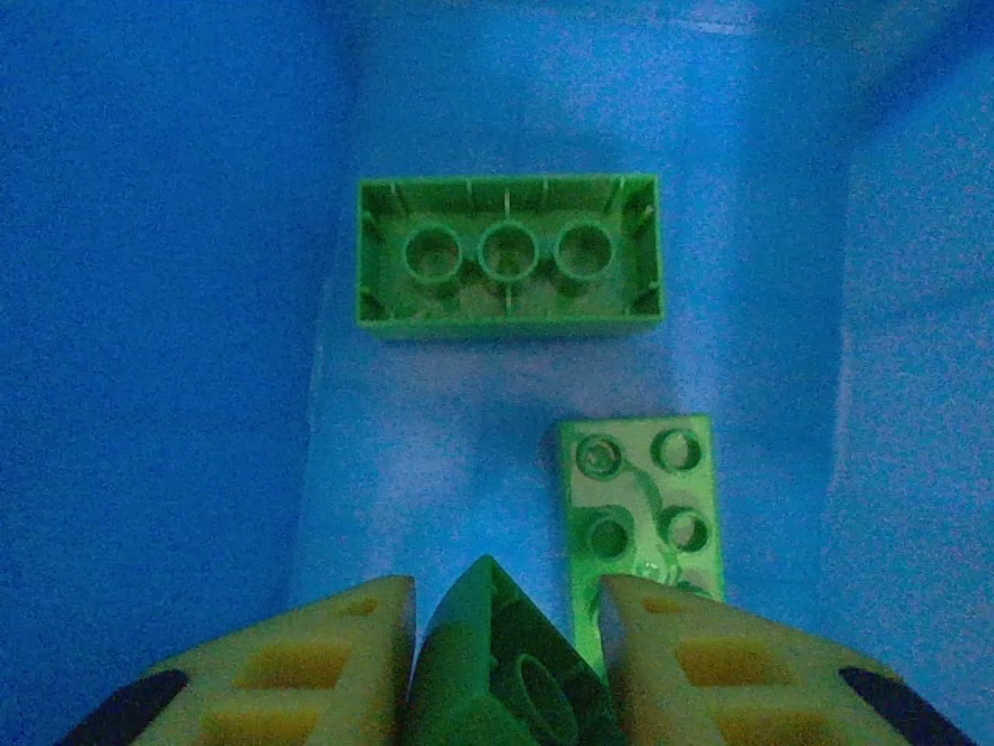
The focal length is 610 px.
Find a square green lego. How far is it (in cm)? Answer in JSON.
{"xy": [637, 474], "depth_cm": 12.6}
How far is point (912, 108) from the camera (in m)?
0.130
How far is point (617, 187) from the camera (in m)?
0.131
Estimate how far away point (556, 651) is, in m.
0.080
